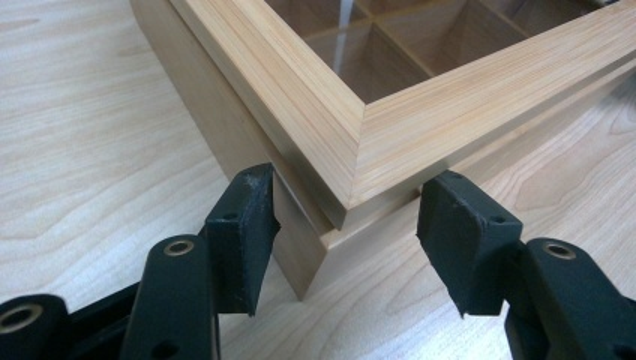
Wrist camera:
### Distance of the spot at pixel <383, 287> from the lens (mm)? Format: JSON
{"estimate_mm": 161}

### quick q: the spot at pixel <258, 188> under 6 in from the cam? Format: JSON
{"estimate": true}

